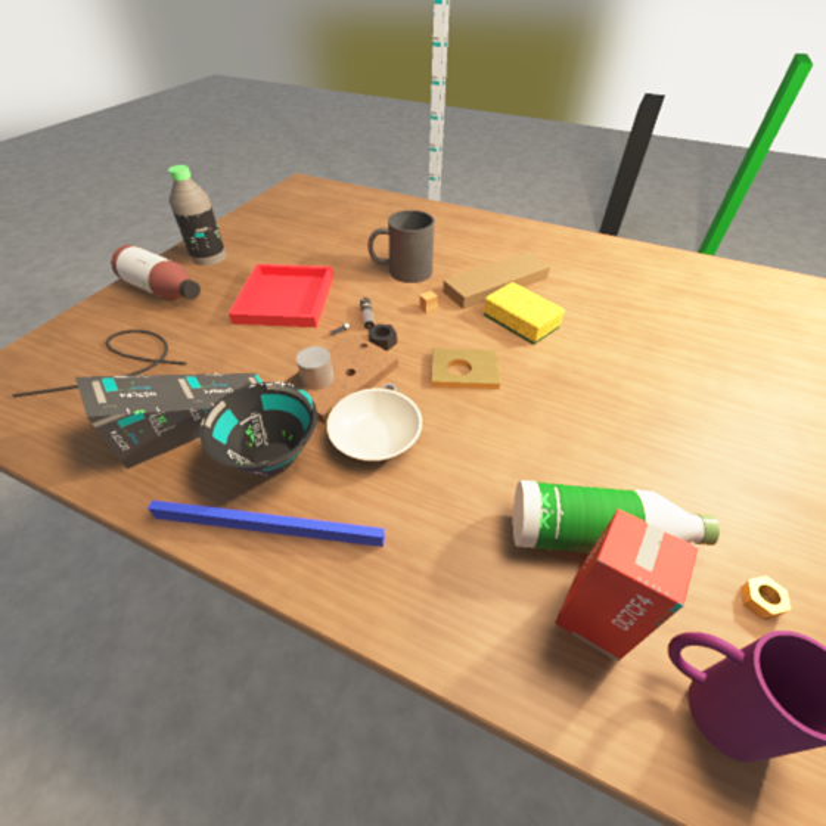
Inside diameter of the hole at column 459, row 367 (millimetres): 36 millimeters
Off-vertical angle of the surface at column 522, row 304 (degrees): 90°
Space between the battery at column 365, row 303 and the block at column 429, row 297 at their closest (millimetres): 79 millimeters
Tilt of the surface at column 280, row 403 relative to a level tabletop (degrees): 61°
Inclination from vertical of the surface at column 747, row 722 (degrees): 0°
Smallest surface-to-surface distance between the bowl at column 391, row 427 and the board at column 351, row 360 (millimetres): 12 millimeters
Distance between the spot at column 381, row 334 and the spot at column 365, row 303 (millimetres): 73 millimeters
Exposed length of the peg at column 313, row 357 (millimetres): 39 millimeters
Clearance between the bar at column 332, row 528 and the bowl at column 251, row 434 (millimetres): 42 millimeters
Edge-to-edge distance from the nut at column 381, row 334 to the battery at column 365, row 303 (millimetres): 13 millimeters
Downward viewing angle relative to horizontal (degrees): 47°
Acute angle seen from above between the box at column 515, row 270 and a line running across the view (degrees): 32°
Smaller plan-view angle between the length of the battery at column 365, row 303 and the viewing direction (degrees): 10°
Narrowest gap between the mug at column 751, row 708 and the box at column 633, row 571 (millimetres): 20 millimeters
